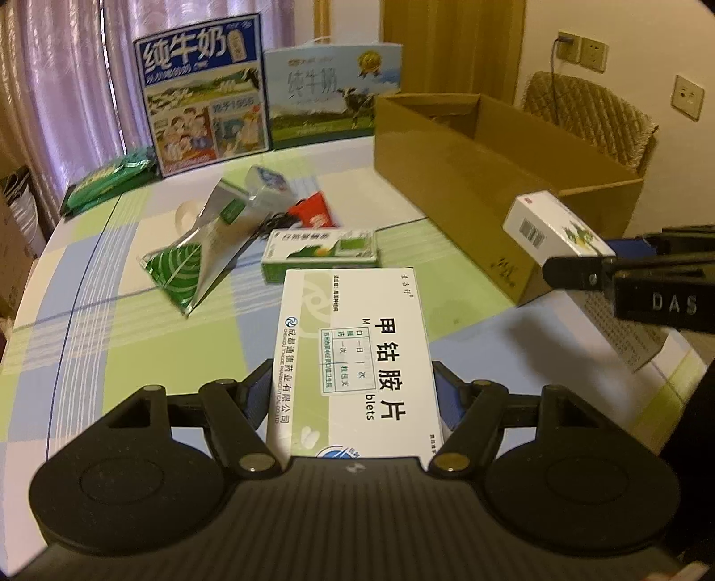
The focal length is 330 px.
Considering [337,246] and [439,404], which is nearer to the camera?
[439,404]

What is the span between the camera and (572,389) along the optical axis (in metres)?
0.24

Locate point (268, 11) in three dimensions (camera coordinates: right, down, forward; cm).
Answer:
(-36.7, -116.5, 102.5)

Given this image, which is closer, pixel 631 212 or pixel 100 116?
pixel 631 212

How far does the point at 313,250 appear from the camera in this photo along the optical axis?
0.33 m

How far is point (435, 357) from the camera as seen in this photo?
27.0cm

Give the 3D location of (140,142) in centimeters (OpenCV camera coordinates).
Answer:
(-96.6, -64.4, 116.8)

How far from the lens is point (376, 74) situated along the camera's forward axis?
559mm

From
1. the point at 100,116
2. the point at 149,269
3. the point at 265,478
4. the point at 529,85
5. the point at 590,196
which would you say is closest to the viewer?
the point at 265,478

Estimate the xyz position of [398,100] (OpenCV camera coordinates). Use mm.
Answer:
(66, -282, 449)

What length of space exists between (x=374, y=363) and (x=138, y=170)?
0.59 meters

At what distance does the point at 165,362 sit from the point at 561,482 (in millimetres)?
305

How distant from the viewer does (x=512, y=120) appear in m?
0.45

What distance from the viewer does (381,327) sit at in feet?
0.49

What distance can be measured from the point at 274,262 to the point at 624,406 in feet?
1.21

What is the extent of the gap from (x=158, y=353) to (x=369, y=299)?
0.23 metres

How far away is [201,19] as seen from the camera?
94.7 cm

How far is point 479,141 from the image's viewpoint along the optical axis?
1.780 ft

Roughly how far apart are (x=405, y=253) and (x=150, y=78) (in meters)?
0.51

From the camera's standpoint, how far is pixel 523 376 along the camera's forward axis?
0.25 m

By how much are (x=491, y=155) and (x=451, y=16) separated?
692 mm

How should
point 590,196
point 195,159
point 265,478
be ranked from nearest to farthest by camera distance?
1. point 265,478
2. point 590,196
3. point 195,159

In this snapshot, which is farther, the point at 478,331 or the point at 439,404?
the point at 478,331
